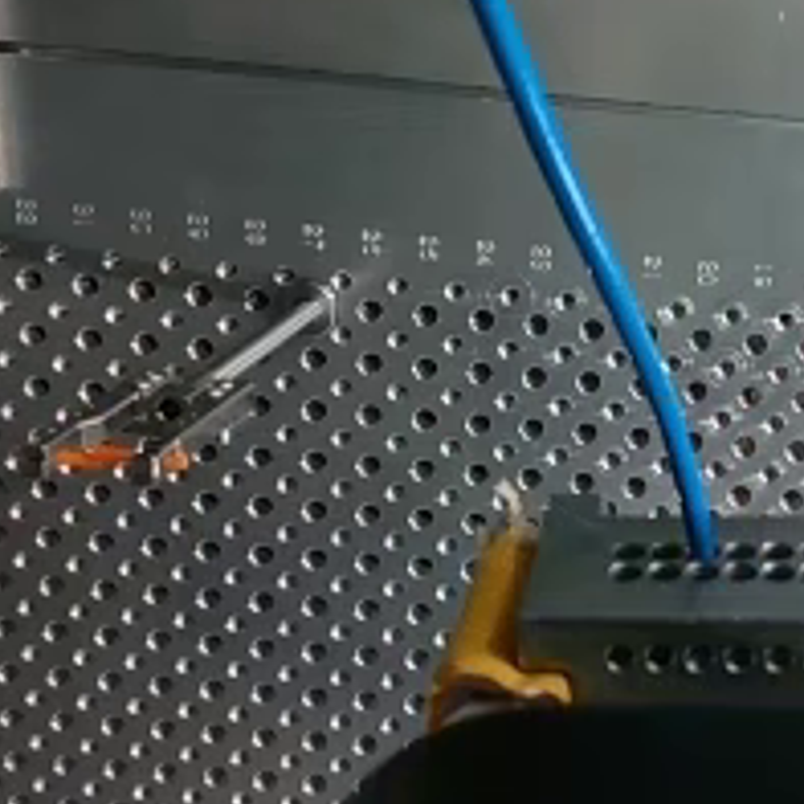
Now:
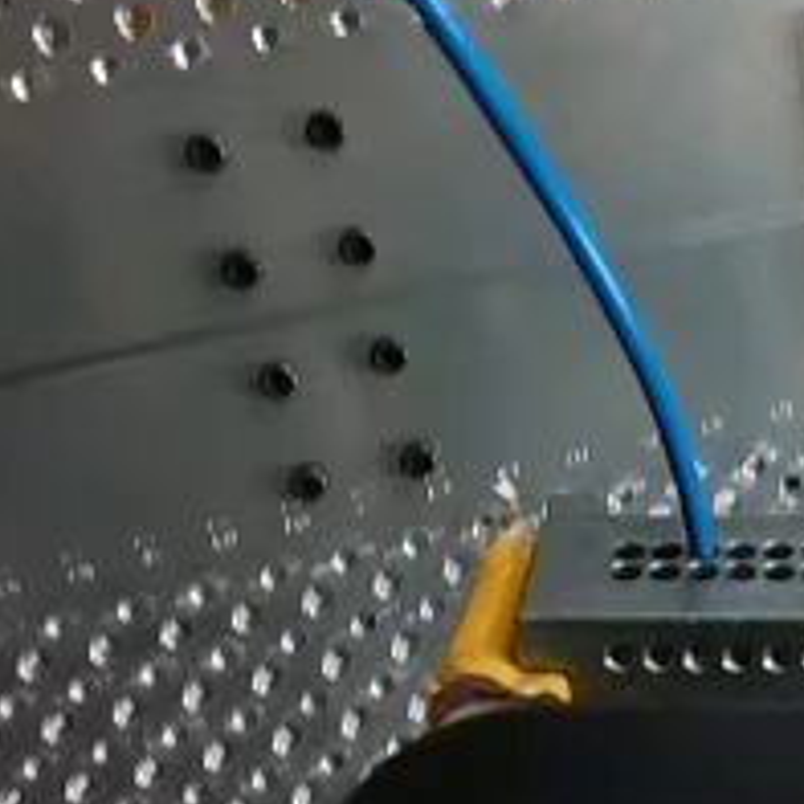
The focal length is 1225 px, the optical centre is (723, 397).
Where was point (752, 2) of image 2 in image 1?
out of view
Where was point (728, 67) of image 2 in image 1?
out of view
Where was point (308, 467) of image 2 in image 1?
out of view
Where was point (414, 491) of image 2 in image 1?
out of view
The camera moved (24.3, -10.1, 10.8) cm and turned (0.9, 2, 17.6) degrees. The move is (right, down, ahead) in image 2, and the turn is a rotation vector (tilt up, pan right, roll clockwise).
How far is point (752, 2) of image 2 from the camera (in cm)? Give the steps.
In image 1: out of view, so can't triangulate
Depth by eye: about 32.3 cm
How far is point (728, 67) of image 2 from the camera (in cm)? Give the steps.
In image 1: out of view, so can't triangulate
Depth by eye: about 32.7 cm
